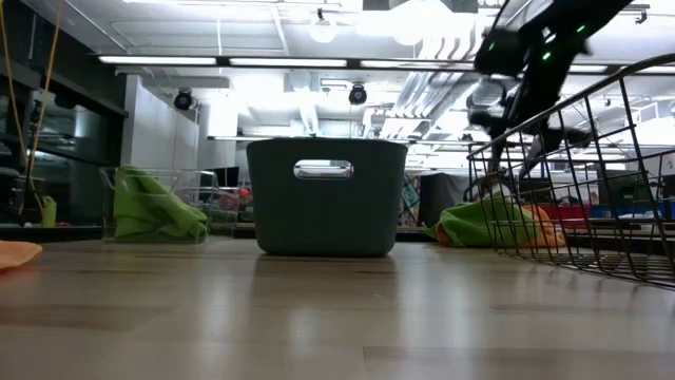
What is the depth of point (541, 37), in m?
0.517
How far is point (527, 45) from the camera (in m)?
0.516
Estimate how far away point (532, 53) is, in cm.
51.0
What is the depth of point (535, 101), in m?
0.513
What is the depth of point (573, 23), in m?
0.472
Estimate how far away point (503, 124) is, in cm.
55.6
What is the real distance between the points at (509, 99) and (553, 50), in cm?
10.8
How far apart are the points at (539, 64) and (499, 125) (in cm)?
9.8
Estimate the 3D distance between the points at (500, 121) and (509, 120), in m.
0.014
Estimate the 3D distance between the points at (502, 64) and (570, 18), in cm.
9.8
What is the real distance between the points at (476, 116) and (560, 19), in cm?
16.4
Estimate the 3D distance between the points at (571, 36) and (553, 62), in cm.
5.3
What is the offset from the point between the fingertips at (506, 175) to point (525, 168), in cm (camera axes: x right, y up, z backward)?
2.2, 1.1, 1.9
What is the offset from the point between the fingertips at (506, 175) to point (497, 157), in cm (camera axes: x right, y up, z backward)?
-2.8, 2.9, 2.4
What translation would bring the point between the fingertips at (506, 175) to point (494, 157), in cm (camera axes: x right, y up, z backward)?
-3.2, 2.9, 2.3
